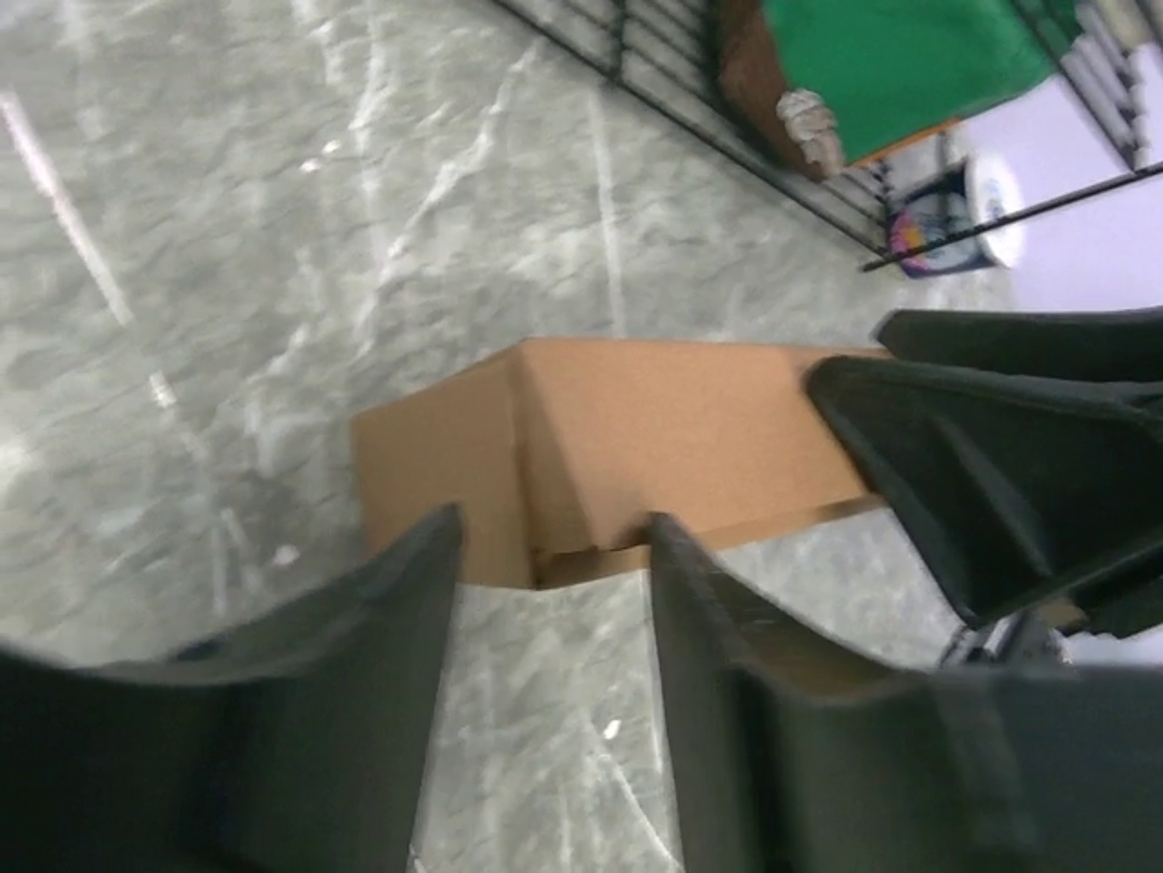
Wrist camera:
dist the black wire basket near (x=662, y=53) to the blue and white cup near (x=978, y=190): 0.197 m
